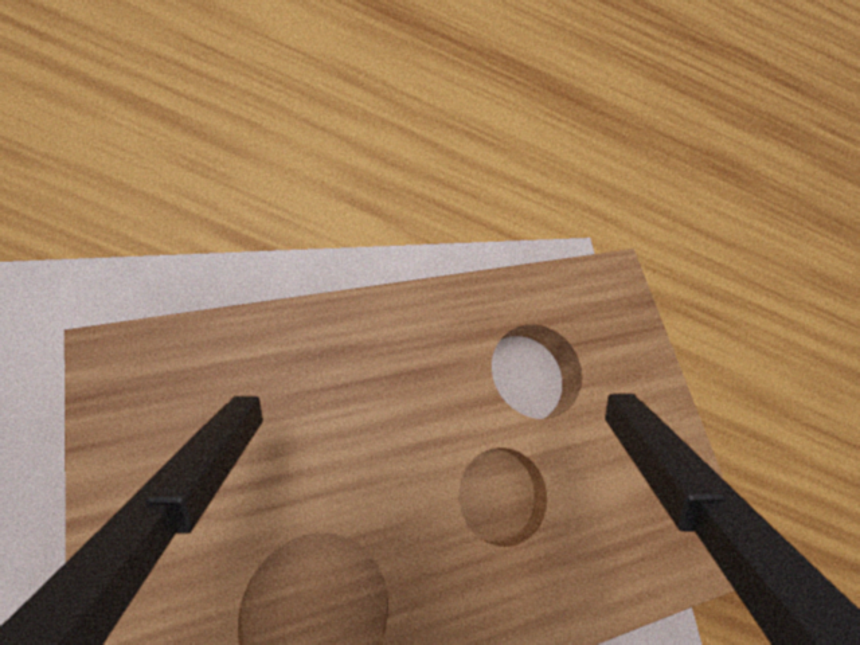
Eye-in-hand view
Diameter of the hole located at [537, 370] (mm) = 35
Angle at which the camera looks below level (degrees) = 69
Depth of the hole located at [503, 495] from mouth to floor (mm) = 11
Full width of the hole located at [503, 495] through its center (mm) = 31
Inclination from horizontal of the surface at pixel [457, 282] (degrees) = 0
